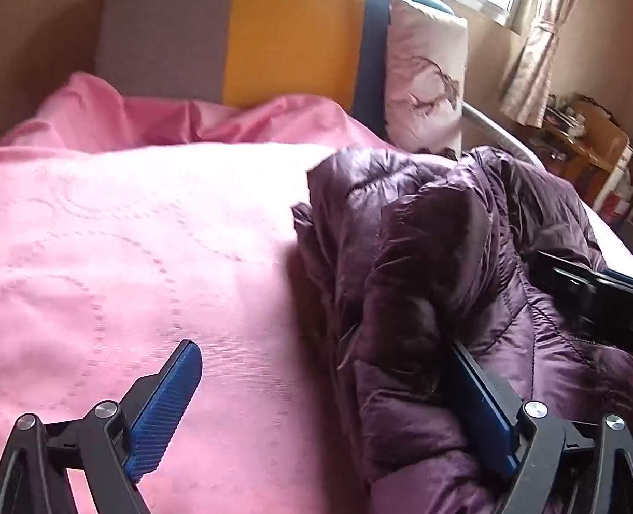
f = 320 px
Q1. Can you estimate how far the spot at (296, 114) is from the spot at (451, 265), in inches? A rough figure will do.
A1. I'd say 29in.

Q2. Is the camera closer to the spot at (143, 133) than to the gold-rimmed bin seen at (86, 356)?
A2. There isn't a gold-rimmed bin in this view.

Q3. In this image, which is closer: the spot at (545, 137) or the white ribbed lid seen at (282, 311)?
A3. I can't answer that: there isn't a white ribbed lid in the photo.

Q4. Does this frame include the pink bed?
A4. yes

